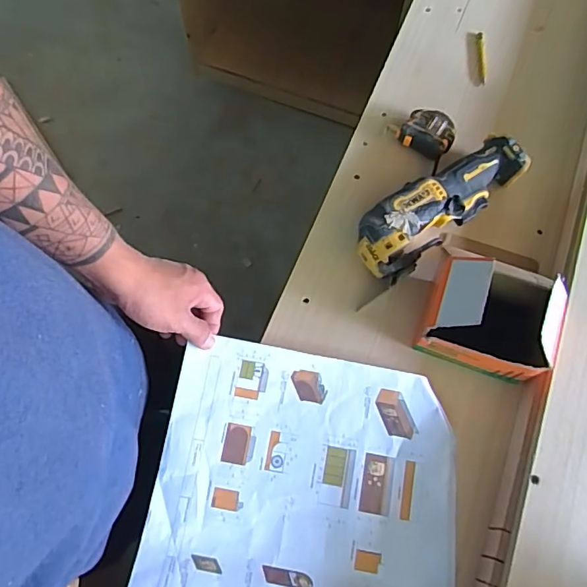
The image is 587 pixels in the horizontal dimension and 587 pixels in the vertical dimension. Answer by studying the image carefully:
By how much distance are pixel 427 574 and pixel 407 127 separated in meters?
0.529

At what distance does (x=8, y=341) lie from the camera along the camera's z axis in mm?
266

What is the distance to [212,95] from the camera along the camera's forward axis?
1.623 meters

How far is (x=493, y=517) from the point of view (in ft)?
1.702

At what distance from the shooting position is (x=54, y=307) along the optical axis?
327 millimetres

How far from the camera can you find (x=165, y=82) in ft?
5.377

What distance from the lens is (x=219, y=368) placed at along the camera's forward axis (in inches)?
21.60

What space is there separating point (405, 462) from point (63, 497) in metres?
0.344

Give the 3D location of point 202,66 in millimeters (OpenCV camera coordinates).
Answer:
(-294, -732, 1622)

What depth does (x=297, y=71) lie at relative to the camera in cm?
160.3

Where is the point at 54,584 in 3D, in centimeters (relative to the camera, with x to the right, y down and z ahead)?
(-20.0, 24.3, 42.1)

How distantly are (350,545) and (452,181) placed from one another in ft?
1.408

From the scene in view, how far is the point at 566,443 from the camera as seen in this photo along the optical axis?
0.510 m

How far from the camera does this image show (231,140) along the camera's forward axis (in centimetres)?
158.3

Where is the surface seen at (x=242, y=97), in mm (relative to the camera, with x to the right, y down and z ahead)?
(-164, -627, 1615)

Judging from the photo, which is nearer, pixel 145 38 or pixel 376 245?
pixel 376 245

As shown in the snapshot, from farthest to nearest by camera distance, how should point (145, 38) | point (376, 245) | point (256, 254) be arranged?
point (145, 38) → point (256, 254) → point (376, 245)

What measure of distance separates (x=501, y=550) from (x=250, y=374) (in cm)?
30.4

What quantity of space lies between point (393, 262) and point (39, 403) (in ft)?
1.349

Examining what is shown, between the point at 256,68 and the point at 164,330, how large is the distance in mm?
1352

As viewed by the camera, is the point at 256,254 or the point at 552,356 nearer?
the point at 552,356

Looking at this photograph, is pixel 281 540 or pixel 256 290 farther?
pixel 256 290

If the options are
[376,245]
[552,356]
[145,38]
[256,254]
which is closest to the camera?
[552,356]
